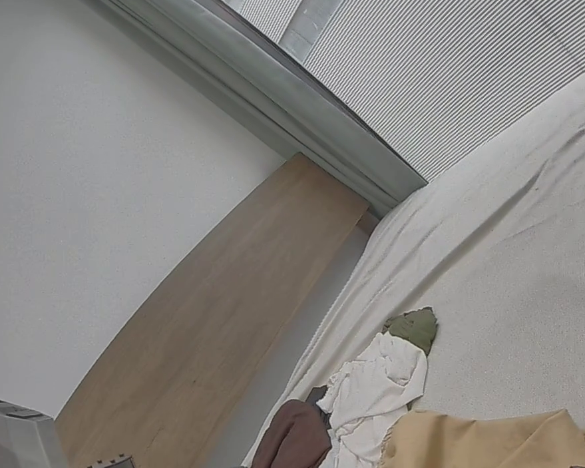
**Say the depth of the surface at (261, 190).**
136.4 cm

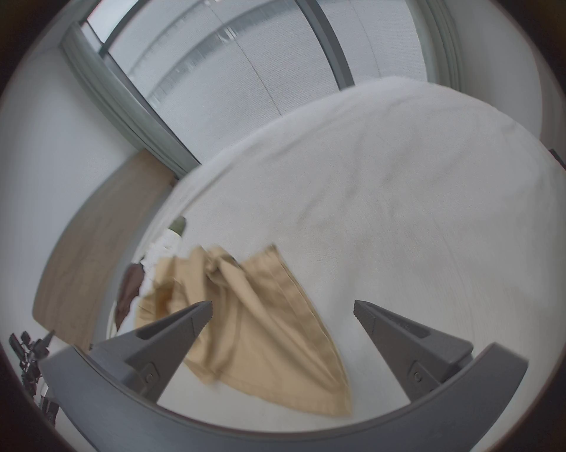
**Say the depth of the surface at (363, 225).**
18.9 cm

